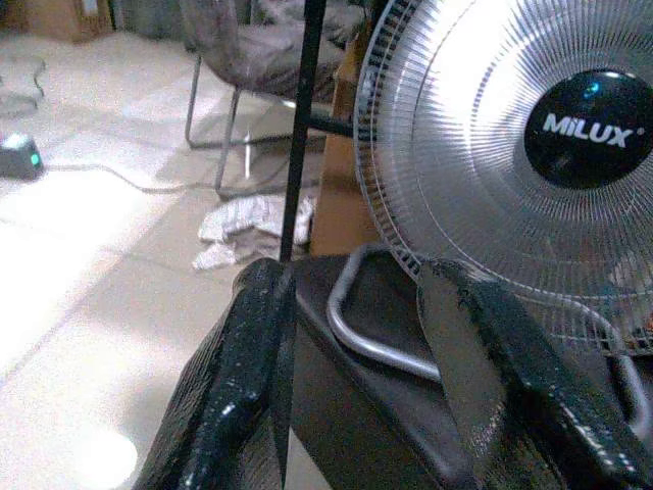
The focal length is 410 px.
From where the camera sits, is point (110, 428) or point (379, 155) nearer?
point (379, 155)

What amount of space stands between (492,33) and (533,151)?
0.107 m

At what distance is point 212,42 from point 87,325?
750 mm

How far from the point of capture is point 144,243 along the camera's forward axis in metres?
1.151

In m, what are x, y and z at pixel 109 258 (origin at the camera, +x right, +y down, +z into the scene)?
(-0.564, 0.044, 1.092)

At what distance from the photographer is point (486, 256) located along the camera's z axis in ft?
1.421

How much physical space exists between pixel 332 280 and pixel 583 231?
0.396 meters

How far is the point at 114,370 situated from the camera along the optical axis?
34.41 inches

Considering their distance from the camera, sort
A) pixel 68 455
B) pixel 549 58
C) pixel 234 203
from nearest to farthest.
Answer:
pixel 549 58 < pixel 68 455 < pixel 234 203

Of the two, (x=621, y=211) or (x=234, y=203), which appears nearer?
(x=621, y=211)

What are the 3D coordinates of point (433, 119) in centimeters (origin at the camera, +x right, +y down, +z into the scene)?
(10.1, -11.3, 38.5)

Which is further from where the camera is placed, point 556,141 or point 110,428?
point 110,428

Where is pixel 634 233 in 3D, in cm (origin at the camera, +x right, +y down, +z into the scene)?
(26.3, -0.8, 35.1)

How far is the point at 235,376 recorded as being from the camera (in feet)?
0.198

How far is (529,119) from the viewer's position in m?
0.360

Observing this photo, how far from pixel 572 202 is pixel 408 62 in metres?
0.192

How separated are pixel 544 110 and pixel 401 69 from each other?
0.129 metres

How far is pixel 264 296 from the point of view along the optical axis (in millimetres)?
76

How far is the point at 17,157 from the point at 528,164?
1400 mm

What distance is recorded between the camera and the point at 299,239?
1136mm

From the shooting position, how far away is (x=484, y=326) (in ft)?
0.224

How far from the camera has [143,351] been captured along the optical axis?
0.913 m

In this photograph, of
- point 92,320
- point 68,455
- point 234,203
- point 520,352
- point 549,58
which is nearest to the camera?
point 520,352
